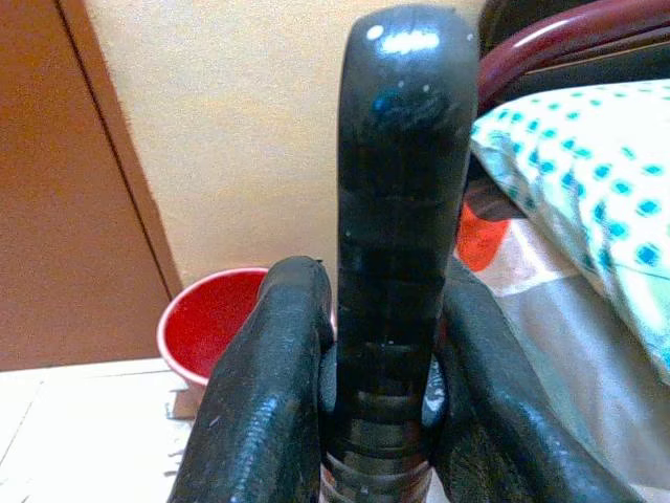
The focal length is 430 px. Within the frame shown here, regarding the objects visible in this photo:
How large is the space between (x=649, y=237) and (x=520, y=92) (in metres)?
0.28

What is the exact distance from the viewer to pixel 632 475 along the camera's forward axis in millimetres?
300

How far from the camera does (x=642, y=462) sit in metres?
0.29

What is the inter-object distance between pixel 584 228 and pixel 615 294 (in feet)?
0.19

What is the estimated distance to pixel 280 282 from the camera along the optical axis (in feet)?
0.25

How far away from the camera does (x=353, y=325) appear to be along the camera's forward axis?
6.2 cm

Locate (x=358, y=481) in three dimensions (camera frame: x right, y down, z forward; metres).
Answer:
(0.004, 0.041, 0.073)

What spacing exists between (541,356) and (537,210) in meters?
0.39

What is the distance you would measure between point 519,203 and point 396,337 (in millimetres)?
435

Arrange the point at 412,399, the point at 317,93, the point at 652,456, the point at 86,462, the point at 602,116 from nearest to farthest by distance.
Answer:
the point at 412,399 → the point at 652,456 → the point at 602,116 → the point at 317,93 → the point at 86,462

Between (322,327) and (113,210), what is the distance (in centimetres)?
77.0

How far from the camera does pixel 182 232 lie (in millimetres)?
777

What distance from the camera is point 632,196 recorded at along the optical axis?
31.4 cm

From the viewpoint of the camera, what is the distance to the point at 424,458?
0.235ft

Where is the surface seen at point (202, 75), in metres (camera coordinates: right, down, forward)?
(-0.188, -0.238, 0.595)

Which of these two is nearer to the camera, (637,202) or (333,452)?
(333,452)

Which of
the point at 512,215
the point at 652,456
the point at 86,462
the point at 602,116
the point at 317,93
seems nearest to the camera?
the point at 652,456

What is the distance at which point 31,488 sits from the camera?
2.564 ft

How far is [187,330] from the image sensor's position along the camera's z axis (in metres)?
0.79

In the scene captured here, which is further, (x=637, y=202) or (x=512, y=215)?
(x=512, y=215)

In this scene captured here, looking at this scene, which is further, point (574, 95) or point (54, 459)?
point (54, 459)

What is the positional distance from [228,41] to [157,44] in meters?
0.10

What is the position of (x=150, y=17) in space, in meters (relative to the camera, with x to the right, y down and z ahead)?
(-0.239, -0.294, 0.543)
